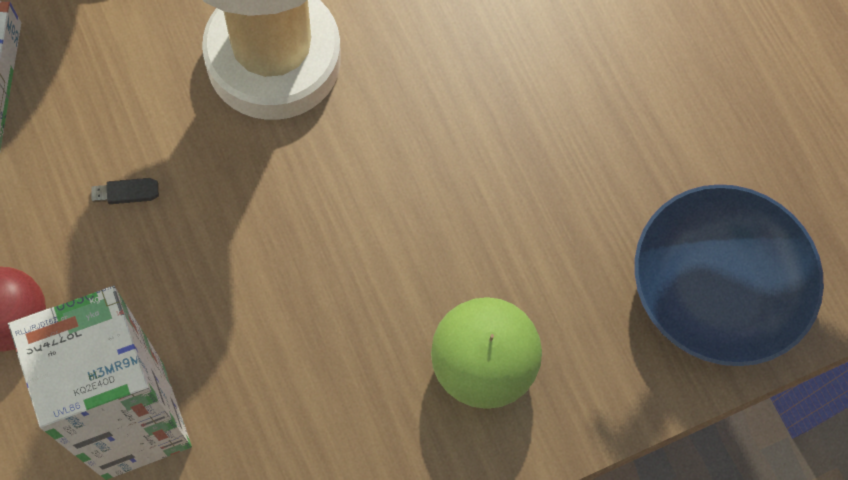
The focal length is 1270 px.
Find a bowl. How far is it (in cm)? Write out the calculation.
Location: (729, 275)
Opposite edges: (661, 207), (797, 343)
Size in the image = sqrt((797 - 661)^2 + (343 - 207)^2) = 192 px
Physical size ≈ 14.3 cm
Depth = focal length * physical size / size in the image = 1270 * 14.3 / 192 = 94.6 cm
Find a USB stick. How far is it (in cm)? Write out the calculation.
Location: (126, 191)
Opposite edges: (92, 194), (158, 188)
Size in the image = sqrt((158 - 92)^2 + (194 - 188)^2) = 66 px
Physical size ≈ 5.1 cm
Depth = focal length * physical size / size in the image = 1270 * 5.1 / 66 = 98.1 cm
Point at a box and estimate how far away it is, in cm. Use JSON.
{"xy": [99, 384], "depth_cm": 74.9}
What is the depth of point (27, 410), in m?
0.94
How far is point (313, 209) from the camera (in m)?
1.00
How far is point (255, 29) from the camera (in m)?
0.93
